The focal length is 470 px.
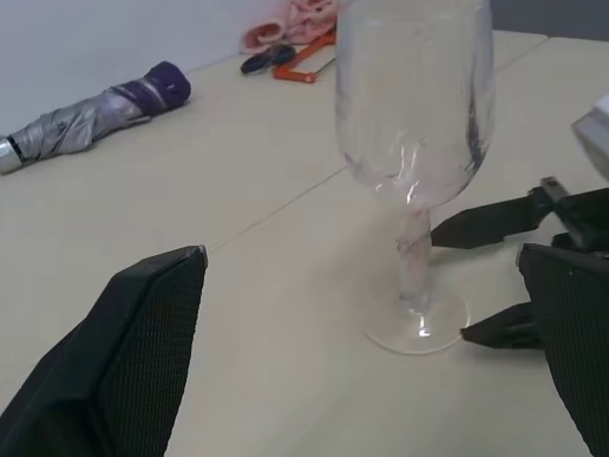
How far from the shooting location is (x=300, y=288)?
11.83 inches

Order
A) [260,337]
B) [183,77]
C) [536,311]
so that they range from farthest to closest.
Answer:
[183,77] > [260,337] > [536,311]

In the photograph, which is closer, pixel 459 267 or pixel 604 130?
pixel 604 130

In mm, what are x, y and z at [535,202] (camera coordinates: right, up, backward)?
(142, 16, -280)

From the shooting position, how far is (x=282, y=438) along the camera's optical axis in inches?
8.70

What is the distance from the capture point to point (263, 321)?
0.926 feet

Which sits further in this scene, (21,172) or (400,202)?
(21,172)

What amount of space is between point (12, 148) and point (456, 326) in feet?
1.51

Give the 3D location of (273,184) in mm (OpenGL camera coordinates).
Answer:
(-27, 38, -410)

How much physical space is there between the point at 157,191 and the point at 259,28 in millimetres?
422

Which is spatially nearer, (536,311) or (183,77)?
(536,311)

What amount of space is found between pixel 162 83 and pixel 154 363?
1.762 ft

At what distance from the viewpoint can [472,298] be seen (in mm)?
274

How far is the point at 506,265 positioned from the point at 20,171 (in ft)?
1.56

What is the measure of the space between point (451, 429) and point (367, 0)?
0.631ft

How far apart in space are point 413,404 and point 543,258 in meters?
0.16

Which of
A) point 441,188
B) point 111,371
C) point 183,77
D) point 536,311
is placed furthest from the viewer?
point 183,77

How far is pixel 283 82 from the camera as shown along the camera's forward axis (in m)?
0.62

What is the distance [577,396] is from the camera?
8.0cm

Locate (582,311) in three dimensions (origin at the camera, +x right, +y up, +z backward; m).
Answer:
(0.048, -0.014, -0.078)

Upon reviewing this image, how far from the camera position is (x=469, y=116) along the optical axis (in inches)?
7.12

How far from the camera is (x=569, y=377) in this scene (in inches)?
3.25

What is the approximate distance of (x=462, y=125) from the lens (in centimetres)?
18.2
